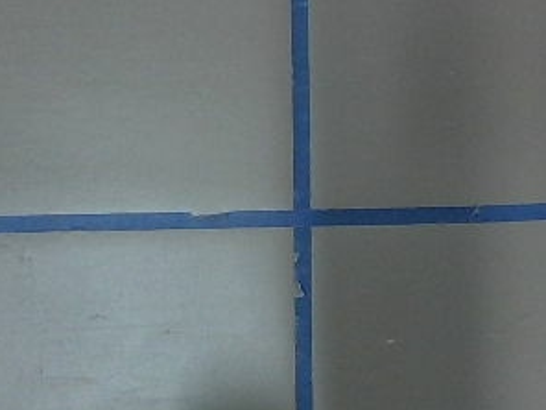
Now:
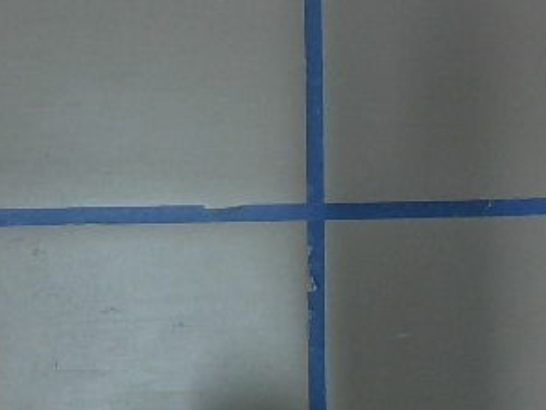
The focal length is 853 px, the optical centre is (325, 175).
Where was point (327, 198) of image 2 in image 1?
[314, 204]
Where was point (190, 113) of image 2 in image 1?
[177, 120]
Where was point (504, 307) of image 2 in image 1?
[491, 313]
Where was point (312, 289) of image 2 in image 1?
[299, 295]
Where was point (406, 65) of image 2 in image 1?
[393, 71]
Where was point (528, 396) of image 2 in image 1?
[515, 401]
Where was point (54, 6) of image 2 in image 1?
[39, 12]
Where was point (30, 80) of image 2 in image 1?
[15, 86]
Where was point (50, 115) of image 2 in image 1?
[36, 122]
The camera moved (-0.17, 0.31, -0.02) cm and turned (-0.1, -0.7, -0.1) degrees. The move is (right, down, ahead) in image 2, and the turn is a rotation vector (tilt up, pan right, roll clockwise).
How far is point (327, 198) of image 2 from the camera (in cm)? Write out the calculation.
Match in image 1: (314, 204)
Lens distortion: small
Without the rotation = (314, 204) rotated by (0.1, 0.7, 0.1) degrees = (324, 202)
Parallax in y = 202 − 198 = 4 px, too small to triangulate
Depth ≈ 49.0 cm
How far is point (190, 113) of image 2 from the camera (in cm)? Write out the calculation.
Match in image 1: (177, 120)
Lens distortion: small
Without the rotation = (177, 120) rotated by (0.1, 0.7, 0.1) degrees = (188, 118)
Parallax in y = 118 − 113 = 5 px, too small to triangulate
Depth ≈ 48.3 cm
